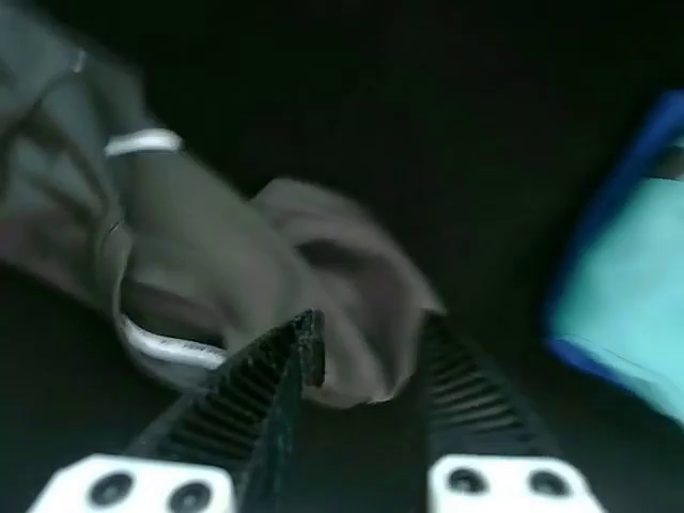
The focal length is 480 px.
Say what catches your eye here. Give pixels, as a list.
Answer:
- grey shirt (268, 268)

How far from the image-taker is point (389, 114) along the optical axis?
276 mm

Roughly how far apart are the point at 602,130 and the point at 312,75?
6.74 inches

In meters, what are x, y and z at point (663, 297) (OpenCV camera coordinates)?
(0.155, 0.023, 0.232)

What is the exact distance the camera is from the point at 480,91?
0.280m

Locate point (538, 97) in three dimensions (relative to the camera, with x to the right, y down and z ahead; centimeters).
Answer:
(11.7, -8.8, 28.2)

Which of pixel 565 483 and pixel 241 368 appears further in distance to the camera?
pixel 241 368

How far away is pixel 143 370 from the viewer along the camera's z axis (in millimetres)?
264

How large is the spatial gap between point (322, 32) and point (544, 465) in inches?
10.04

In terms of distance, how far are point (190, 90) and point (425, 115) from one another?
0.132m

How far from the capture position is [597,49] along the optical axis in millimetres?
286

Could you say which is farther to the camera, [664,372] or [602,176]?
[602,176]

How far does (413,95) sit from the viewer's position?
277 millimetres

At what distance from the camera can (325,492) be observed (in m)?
0.269

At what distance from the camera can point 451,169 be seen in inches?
10.94

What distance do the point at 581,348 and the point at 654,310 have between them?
3.8 centimetres

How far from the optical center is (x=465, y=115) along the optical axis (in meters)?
0.279

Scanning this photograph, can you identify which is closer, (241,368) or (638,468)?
(241,368)
